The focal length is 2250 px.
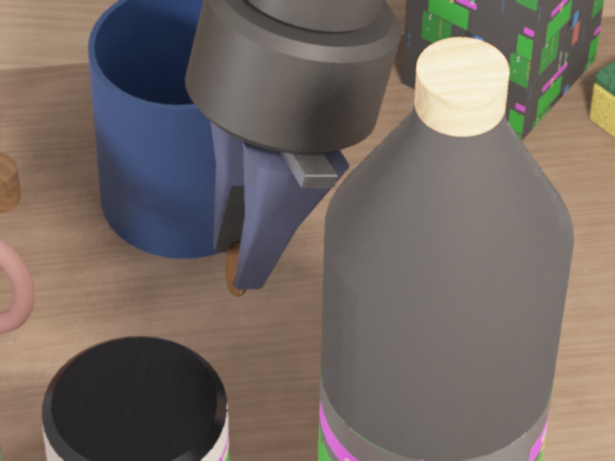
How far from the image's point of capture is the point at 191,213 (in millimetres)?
1066

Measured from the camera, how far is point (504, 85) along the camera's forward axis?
2.390 ft

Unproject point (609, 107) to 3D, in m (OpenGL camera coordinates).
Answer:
(0.153, 0.062, -1.136)

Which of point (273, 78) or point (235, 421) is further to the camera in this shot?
point (235, 421)

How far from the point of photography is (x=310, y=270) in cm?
108.6

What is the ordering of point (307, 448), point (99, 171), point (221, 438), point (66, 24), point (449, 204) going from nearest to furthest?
point (449, 204) < point (221, 438) < point (307, 448) < point (99, 171) < point (66, 24)

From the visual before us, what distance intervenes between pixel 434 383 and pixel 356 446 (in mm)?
61

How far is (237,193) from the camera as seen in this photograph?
929 millimetres

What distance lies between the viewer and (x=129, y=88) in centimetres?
110.3

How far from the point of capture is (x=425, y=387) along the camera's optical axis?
2.587ft

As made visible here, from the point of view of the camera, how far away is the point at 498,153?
0.747 meters

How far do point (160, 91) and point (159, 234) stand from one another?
8.1 centimetres

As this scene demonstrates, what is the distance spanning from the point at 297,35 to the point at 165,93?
0.930 ft

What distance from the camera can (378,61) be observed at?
855 mm

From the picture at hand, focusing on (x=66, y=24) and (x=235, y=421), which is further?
(x=66, y=24)

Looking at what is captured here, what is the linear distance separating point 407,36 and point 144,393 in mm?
320

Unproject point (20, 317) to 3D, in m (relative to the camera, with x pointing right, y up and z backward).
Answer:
(-0.129, -0.039, -1.013)
